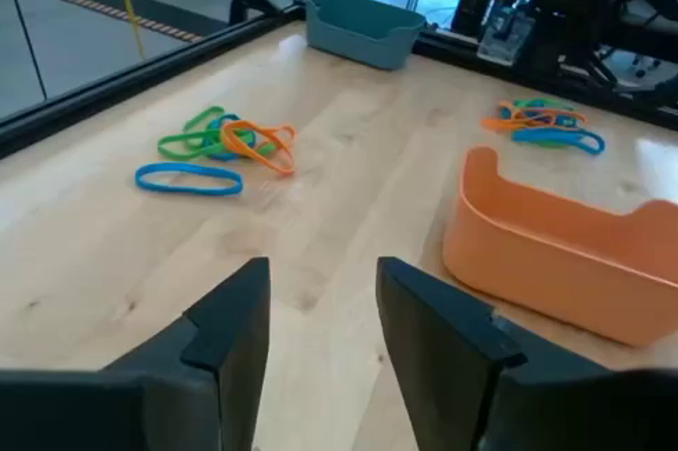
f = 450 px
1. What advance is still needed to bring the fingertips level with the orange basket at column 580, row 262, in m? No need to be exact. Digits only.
0.12
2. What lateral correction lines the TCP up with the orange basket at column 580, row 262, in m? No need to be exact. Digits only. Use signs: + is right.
0.15
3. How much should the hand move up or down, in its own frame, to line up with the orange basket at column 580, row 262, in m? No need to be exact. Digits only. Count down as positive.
0.06
